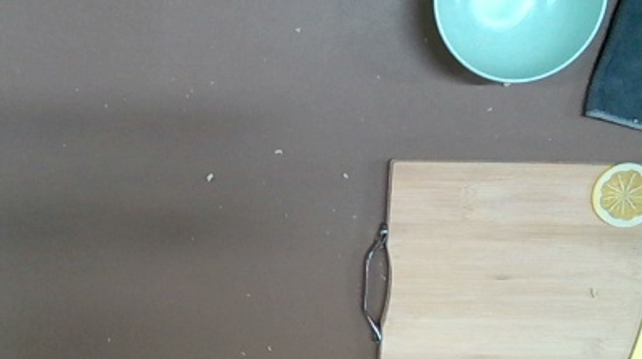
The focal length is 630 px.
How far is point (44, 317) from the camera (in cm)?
60.6
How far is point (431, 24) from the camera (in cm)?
53.8
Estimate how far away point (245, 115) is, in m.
0.558
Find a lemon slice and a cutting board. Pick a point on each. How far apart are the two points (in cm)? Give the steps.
Lemon slice: pixel (626, 192), depth: about 54.7 cm
Cutting board: pixel (515, 303), depth: about 57.6 cm
Gap in the image plane: about 13.6 cm
Depth gap = 57.6 - 54.7 = 2.9 cm
Distance = sqrt(gap in the image plane^2 + depth gap^2) = sqrt(13.6^2 + 2.9^2) = 13.9 cm
